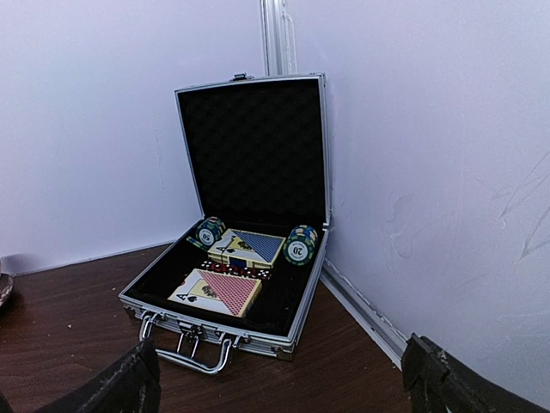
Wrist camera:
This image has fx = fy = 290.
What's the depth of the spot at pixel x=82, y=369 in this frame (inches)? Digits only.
8.7
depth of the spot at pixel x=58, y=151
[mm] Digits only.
369
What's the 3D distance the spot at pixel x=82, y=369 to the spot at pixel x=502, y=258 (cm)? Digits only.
39.9
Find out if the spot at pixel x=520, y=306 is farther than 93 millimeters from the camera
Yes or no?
Yes
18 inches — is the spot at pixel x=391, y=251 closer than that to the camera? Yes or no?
Yes
